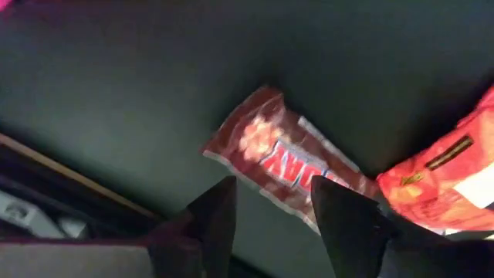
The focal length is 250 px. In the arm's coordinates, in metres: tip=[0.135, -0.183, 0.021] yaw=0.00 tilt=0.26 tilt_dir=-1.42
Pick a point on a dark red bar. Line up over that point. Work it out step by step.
Dark red bar: at (287, 161)
Where the gripper would land: (269, 170)
Offset right in the picture ≈ 0.008 m
Offset up in the picture ≈ 0.004 m
Picture right, in the arm's axes = (cos(yaw), sin(yaw)) = (cos(0.00), sin(0.00)) = (1.000, 0.000)
Picture up, in the arm's axes = (-sin(yaw), cos(yaw)) = (0.000, 1.000)
Move = offset right * picture right + offset up * picture up = 0.008 * (1.000, 0.000) + 0.004 * (0.000, 1.000) = (0.008, 0.004) m
New position = tip + move = (0.135, -0.183) + (0.008, 0.004) = (0.143, -0.179) m
Length of the move = sqrt(0.008^2 + 0.004^2) = 0.009 m
Lined up already (within 0.02 m)? 0.009 < 0.02, so yes
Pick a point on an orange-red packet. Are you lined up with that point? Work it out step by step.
Orange-red packet: at (440, 174)
Where the gripper would land: (269, 170)
Offset right in the picture ≈ 0.079 m
Offset up in the picture ≈ 0.000 m
Picture right, in the arm's axes = (cos(yaw), sin(yaw)) = (cos(0.00), sin(0.00)) = (1.000, 0.000)
Picture up, in the arm's axes = (-sin(yaw), cos(yaw)) = (0.000, 1.000)
Move = offset right * picture right + offset up * picture up = 0.079 * (1.000, 0.000) + 0.000 * (0.000, 1.000) = (0.079, 0.000) m
New position = tip + move = (0.135, -0.183) + (0.079, 0.000) = (0.214, -0.183) m
Length of the move = sqrt(0.079^2 + 0.000^2) = 0.079 m
Lined up (within 0.02 m)? 0.079 >= 0.02, so no
